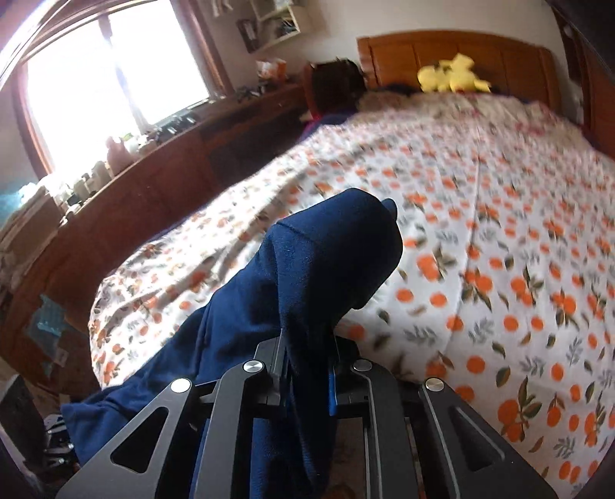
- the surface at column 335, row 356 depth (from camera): 83 millimeters.
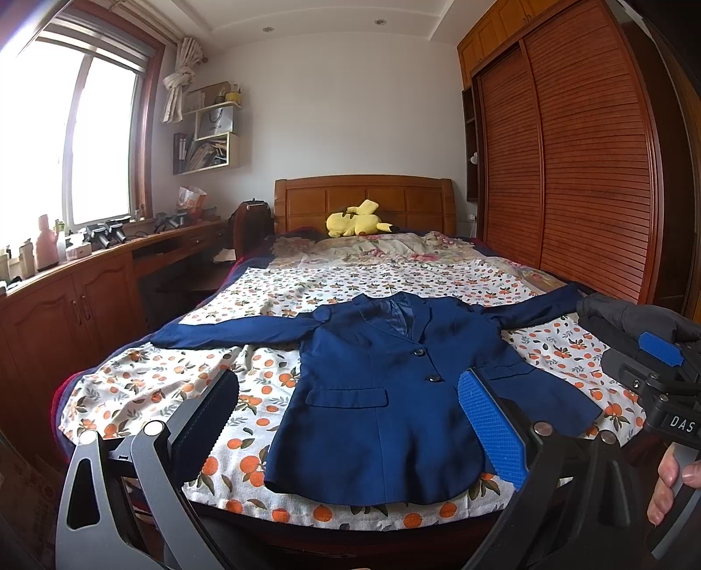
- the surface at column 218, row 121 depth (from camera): 1716 millimeters.
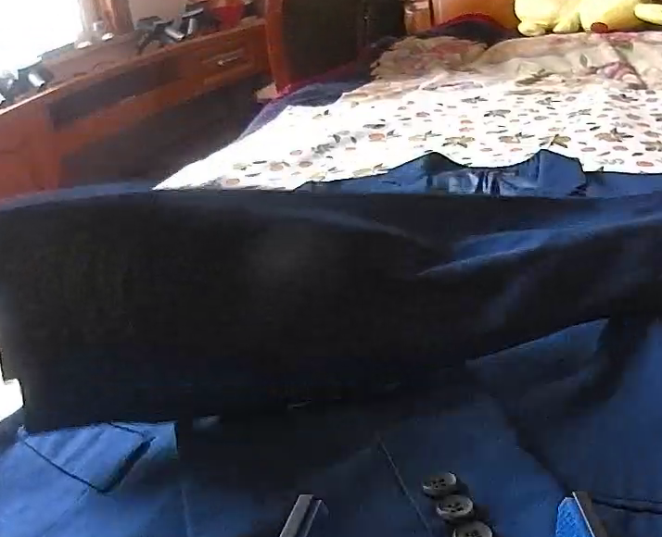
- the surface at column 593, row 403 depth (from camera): 241 millimeters.
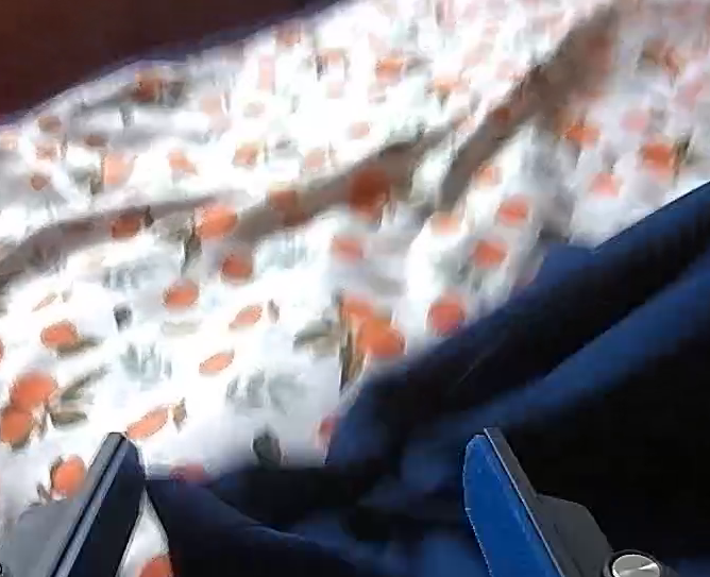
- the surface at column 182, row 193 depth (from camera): 433 millimeters.
